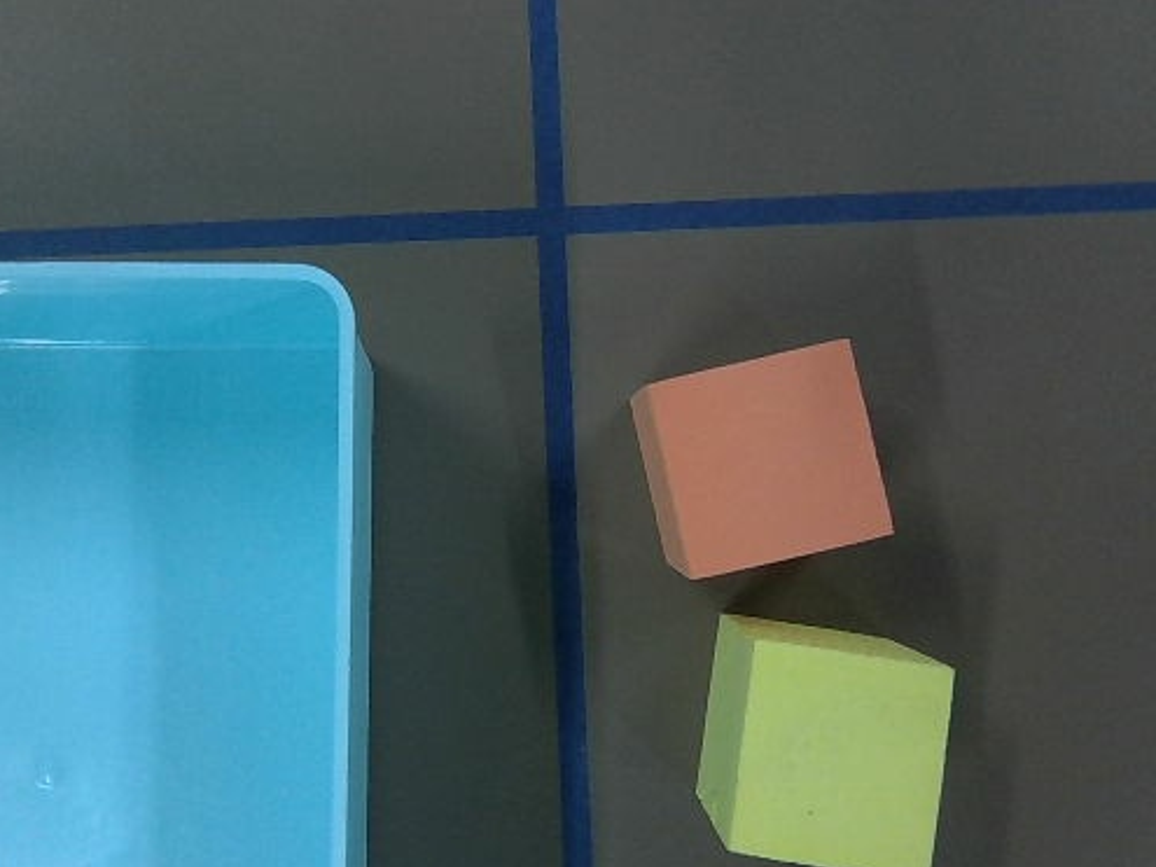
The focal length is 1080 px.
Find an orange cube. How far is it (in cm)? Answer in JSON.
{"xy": [760, 452], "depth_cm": 32.6}
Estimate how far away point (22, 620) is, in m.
0.386
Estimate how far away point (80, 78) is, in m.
0.392
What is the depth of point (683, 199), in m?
0.387
